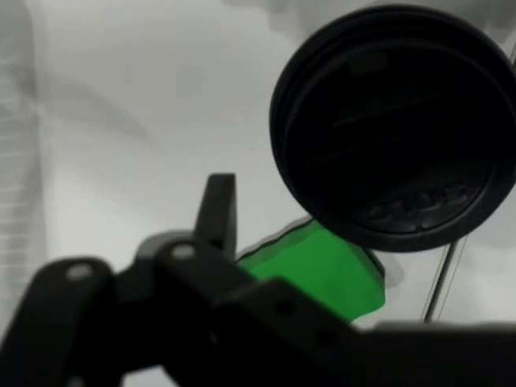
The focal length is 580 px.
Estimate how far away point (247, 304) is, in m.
0.092
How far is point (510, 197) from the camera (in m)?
0.291
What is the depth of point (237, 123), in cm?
28.7
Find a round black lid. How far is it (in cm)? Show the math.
Position in the image: (399, 104)
Edge pixels: (399, 5), (399, 250)
Size in the image = 250 − 5 = 245 px
Physical size ≈ 7.5 cm
Distance = focal length × physical size / size in the image = 580 × 7.5 / 245 = 17.8 cm
